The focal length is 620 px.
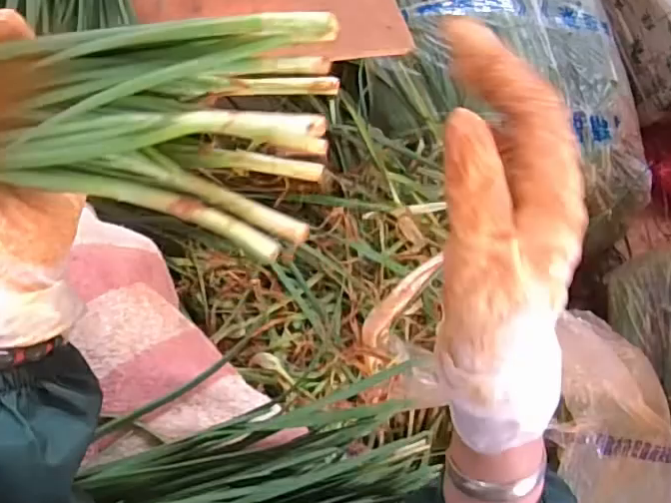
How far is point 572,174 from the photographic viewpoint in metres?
0.242

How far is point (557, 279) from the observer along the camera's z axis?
0.239m

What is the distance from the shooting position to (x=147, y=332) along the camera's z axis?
0.399 metres

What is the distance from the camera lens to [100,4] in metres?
0.494

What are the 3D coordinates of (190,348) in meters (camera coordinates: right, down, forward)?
(-0.104, 0.070, 0.429)

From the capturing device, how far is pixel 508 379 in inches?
9.98

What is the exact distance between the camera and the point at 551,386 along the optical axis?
273mm

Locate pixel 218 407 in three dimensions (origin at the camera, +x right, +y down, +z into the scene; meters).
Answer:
(-0.081, 0.109, 0.416)

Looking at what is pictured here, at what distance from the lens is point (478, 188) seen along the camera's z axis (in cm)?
23.1

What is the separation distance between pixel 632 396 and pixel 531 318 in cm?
44.2

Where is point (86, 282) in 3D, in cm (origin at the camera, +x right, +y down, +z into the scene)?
(-16.6, 2.0, 38.6)

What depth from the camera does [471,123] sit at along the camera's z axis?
0.225 metres

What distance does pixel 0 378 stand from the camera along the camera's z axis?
0.672 ft
